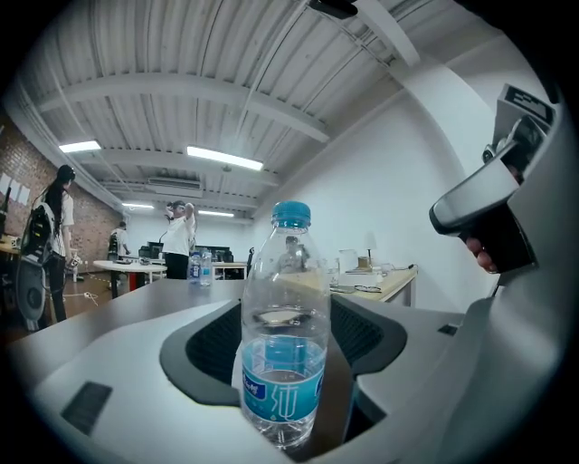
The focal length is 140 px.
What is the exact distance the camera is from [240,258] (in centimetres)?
485.2

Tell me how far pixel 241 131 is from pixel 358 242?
2597 mm

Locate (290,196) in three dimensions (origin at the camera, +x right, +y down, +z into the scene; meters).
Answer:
(0.078, -0.787, 3.172)

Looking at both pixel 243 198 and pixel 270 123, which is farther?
pixel 243 198

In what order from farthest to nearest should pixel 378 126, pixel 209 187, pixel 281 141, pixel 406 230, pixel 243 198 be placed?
pixel 243 198 > pixel 209 187 > pixel 281 141 > pixel 378 126 > pixel 406 230

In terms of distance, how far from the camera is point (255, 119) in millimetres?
1837

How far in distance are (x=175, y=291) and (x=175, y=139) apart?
9.447 ft

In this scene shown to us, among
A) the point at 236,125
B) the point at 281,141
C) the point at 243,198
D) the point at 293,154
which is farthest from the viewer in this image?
the point at 243,198

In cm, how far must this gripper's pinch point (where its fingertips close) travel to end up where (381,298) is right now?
62.3

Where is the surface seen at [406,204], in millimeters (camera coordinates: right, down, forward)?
(1222, -257, 1129)

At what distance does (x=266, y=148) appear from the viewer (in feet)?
8.291

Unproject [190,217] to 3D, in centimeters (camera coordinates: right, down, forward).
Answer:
(-129.5, -15.3, 159.6)

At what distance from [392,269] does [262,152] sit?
2972 millimetres

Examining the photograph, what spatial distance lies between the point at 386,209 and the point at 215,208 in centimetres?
496.3

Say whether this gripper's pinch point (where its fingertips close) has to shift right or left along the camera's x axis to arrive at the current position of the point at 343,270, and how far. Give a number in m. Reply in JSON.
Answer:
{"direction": "right", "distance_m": 0.468}

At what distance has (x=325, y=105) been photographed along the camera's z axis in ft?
5.302

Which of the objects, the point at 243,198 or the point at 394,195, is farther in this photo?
the point at 243,198

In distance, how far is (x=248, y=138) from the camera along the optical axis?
2216 millimetres

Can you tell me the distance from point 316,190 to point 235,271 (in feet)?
11.021

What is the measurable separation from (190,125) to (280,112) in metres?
1.578

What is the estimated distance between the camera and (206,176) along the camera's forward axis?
3.236m

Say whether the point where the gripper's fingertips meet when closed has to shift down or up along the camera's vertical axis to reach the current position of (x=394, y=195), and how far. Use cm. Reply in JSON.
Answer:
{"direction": "up", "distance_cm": 42.5}

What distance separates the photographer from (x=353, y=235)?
1.692 meters

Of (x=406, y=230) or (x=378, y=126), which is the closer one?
(x=406, y=230)

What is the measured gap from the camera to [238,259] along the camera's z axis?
482.4cm

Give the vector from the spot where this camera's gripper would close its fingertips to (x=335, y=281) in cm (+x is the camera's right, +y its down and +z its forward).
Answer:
(25.7, 23.6, 59.9)

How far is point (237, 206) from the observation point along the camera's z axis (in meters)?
4.822
